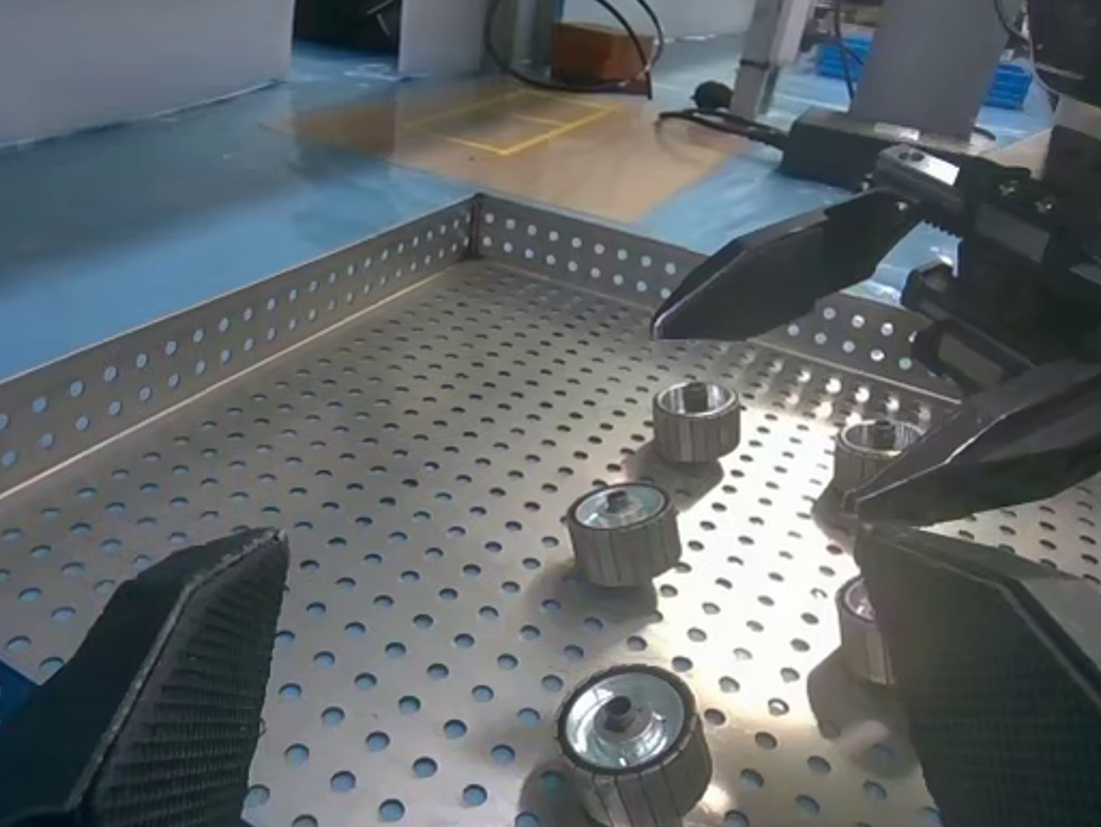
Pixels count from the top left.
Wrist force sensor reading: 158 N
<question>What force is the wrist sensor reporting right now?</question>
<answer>158 N</answer>
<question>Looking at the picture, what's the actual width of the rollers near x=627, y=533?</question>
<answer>3.3 cm</answer>
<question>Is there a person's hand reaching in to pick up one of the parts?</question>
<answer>No, there's no human hand in view.</answer>
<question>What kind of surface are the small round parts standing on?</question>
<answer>A perforated metal tray</answer>
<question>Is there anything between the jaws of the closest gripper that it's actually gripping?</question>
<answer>No, the gripper is open and isn't holding anything.</answer>
